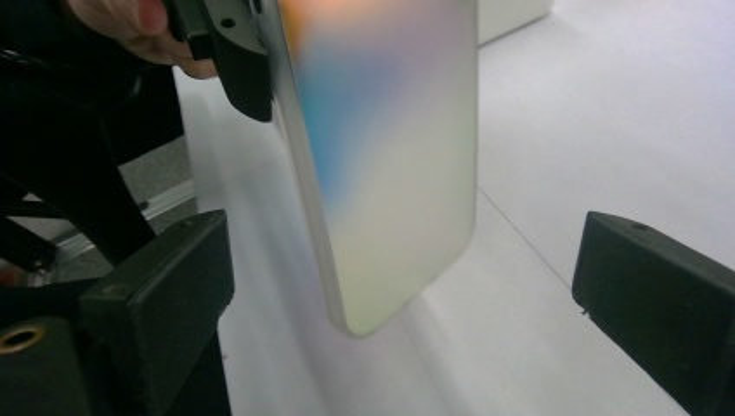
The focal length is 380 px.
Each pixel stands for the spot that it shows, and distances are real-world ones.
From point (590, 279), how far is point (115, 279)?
0.098 meters

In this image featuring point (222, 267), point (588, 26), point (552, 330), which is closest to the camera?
point (222, 267)

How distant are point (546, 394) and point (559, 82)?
0.798ft

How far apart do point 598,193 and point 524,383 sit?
0.132 m

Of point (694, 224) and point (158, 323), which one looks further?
point (694, 224)

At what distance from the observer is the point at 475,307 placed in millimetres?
216

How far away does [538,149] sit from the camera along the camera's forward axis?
0.273 metres

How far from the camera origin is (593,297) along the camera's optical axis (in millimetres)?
87

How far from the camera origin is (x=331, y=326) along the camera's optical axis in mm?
230

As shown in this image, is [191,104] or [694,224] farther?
[191,104]

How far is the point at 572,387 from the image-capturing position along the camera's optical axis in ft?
0.599

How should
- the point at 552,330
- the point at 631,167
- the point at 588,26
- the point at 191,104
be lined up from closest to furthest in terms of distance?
1. the point at 552,330
2. the point at 631,167
3. the point at 588,26
4. the point at 191,104

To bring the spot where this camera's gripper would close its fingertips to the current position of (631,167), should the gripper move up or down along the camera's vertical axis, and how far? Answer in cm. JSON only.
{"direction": "up", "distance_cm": 3.3}

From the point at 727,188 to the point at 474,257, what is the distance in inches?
6.10

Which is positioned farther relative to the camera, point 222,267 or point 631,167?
point 631,167

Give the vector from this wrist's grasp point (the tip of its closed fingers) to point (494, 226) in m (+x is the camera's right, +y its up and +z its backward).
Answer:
(0.074, -0.006, -0.132)

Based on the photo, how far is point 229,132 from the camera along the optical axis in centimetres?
37.1

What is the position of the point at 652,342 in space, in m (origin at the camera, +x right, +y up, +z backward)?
(0.056, -0.026, -0.073)

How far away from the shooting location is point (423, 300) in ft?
0.742

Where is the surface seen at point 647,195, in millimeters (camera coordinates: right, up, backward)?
(175, 8, -233)

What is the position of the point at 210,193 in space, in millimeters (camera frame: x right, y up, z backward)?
(-136, 12, -327)

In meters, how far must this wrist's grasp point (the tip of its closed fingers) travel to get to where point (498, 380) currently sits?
0.128

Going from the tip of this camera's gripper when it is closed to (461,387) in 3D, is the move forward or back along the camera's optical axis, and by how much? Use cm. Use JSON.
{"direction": "forward", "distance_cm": 8.1}

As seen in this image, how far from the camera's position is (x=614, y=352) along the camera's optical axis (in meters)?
0.187

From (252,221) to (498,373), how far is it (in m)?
0.203

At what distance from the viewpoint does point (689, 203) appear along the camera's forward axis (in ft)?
0.733
